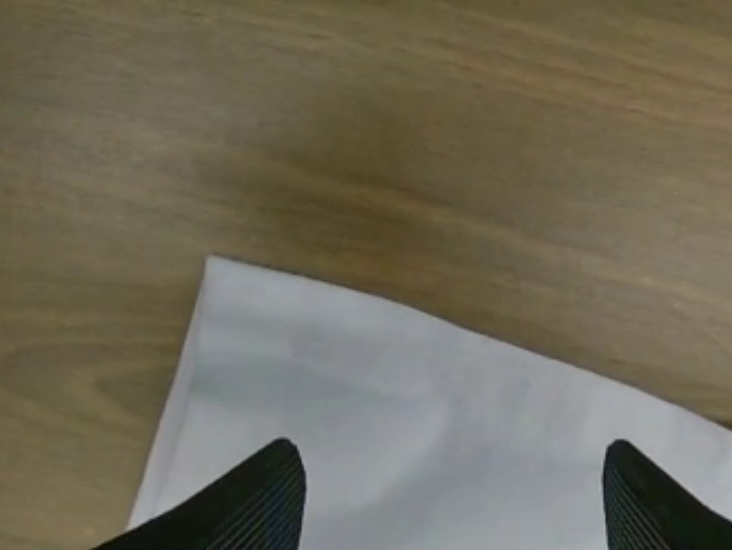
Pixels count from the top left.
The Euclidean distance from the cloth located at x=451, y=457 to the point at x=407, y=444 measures 12 millimetres.
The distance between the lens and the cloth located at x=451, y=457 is 214 millimetres.
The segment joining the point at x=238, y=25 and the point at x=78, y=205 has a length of 54 millimetres.
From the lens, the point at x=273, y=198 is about 209 millimetres away.
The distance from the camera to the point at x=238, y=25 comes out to 205 millimetres.
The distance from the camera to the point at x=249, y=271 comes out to 209 millimetres.
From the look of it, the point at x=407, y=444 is 213 millimetres from the camera.
